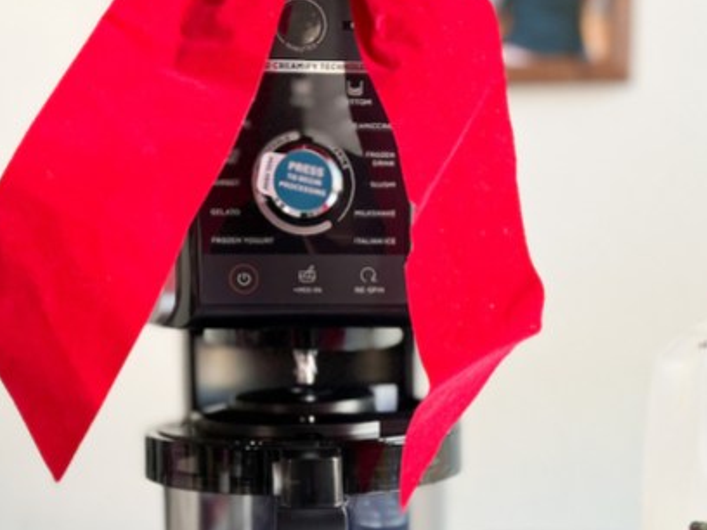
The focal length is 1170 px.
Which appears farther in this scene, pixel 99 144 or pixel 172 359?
pixel 172 359

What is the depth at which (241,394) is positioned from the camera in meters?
0.63

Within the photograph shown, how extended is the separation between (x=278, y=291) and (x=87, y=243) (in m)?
0.10

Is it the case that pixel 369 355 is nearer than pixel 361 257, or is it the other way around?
pixel 361 257

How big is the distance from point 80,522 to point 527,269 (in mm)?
1033

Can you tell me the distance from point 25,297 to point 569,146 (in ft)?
2.85

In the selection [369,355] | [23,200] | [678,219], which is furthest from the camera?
[678,219]

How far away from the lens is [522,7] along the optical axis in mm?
1245

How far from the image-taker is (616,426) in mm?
1266

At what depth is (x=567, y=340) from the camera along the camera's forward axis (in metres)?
1.28

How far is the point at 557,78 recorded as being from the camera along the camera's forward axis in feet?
4.11

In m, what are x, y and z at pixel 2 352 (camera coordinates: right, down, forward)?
(-0.15, 0.04, 0.50)

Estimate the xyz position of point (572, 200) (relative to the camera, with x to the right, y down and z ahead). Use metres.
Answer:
(0.24, -0.07, 1.27)

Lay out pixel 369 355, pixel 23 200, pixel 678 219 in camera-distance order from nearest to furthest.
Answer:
1. pixel 23 200
2. pixel 369 355
3. pixel 678 219

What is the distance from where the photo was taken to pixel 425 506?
0.64 meters

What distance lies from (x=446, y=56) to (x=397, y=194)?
0.08 meters

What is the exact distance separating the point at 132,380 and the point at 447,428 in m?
0.93

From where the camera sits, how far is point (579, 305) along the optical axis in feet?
4.17

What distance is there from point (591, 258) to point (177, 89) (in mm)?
827

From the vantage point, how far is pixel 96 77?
51 cm

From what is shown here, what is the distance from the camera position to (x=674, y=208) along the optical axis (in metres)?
1.25

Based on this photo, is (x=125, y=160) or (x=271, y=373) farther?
(x=271, y=373)

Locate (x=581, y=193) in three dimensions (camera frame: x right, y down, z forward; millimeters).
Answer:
(245, -76, 1268)
